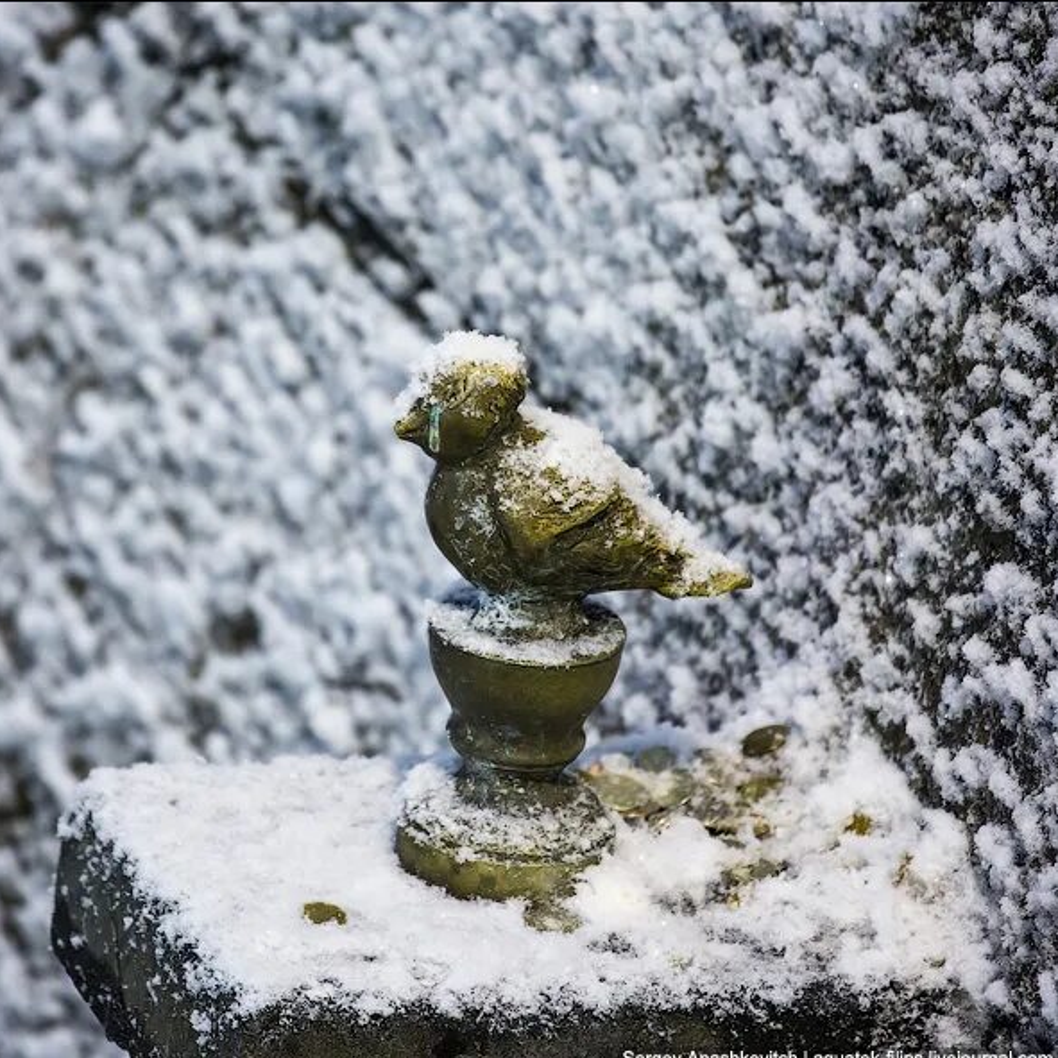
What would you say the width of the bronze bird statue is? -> ~0.051 meters
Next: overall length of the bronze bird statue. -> ~0.098 meters
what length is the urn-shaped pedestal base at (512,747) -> ~0.081 meters
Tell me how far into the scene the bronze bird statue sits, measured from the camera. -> ~0.790 meters
